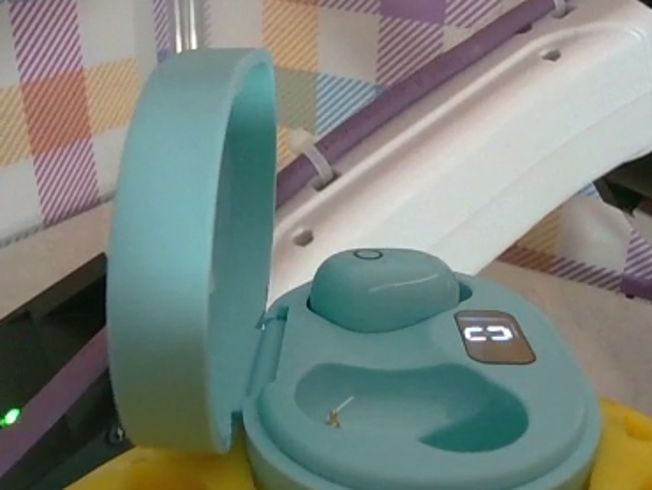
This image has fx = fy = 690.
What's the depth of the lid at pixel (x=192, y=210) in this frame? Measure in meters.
Estimated at 0.052 m.
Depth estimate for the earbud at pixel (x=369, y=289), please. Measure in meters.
That's 0.087 m.
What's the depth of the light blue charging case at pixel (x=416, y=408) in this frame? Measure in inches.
3.0 in or so.
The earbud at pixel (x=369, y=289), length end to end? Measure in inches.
0.8 in, roughly.
